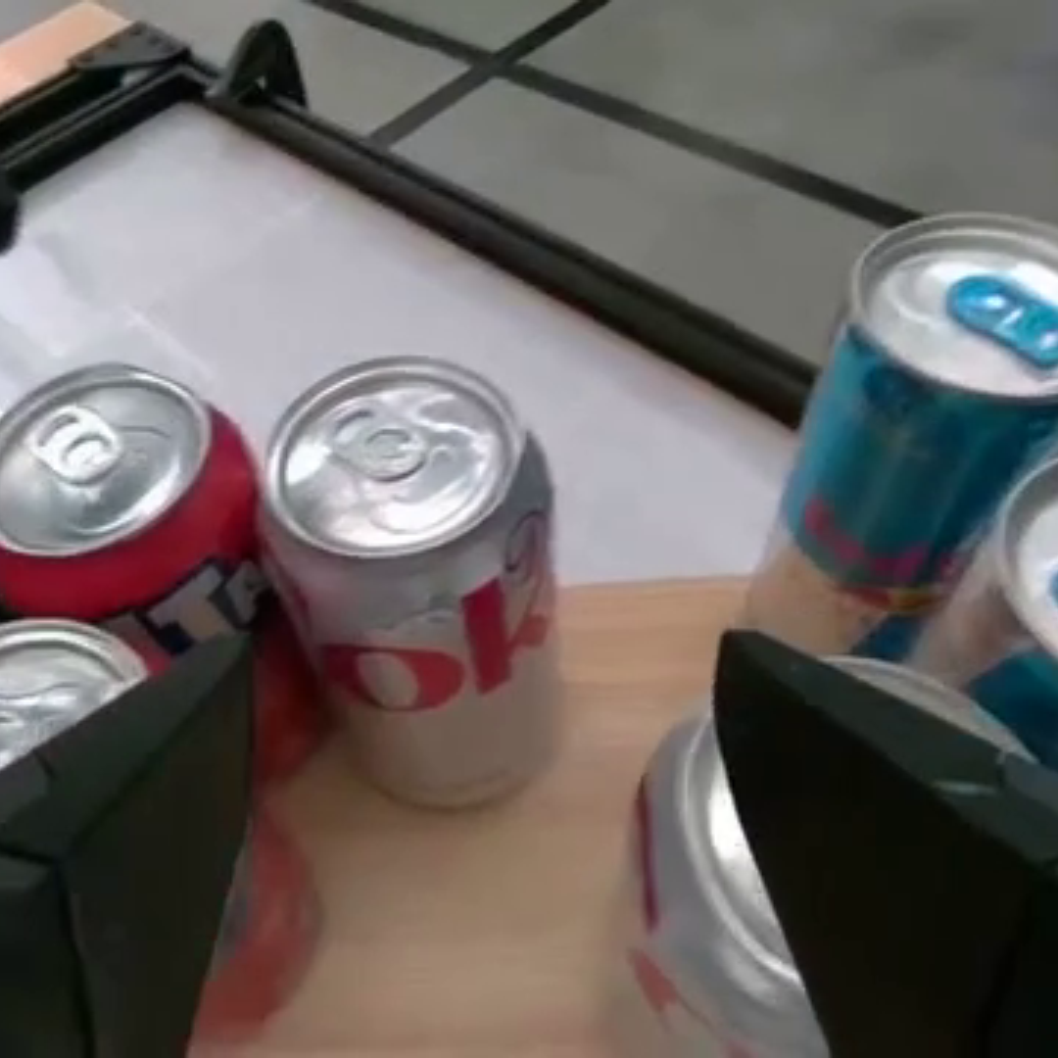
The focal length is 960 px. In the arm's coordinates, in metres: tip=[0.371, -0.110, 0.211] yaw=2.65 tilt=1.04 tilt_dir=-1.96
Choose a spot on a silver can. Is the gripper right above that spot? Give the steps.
Silver can: at (412, 601)
Spot straight below the gripper: (560, 1015)
Gap right in the picture ≈ -0.018 m
Gap up in the picture ≈ 0.053 m
Picture right, in the arm's axes = (cos(yaw), sin(yaw)) = (cos(2.65), sin(2.65)) = (-0.882, 0.472)
Picture up, in the arm's axes = (-sin(yaw), cos(yaw)) = (-0.472, -0.882)
Move = gap right × picture right + gap up × picture up = -0.018 × (-0.882, 0.472) + 0.053 × (-0.472, -0.882) = (-0.009, -0.055) m
New position = tip + move = (0.371, -0.110) + (-0.009, -0.055) = (0.362, -0.165) m
Distance to move = √((-0.009)² + (-0.055)²) = 0.056 m
Lined up (within 0.02 m)? 0.056 ≥ 0.02, so no
